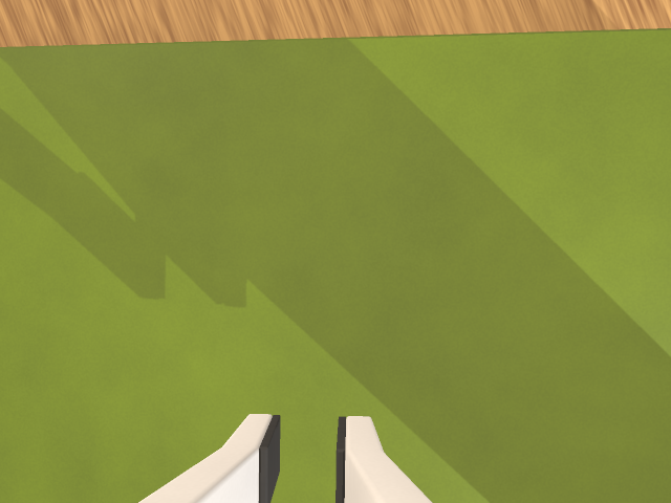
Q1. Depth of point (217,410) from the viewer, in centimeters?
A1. Roughly 18.0 centimeters.

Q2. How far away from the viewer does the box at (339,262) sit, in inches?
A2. Somewhere near 6.8 inches.

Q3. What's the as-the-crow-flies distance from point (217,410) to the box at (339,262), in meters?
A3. Close to 0.063 meters.

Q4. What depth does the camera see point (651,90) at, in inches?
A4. That's 6.4 inches.

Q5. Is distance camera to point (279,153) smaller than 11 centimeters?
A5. No

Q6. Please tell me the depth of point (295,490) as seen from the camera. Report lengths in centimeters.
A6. 17.8 centimeters.

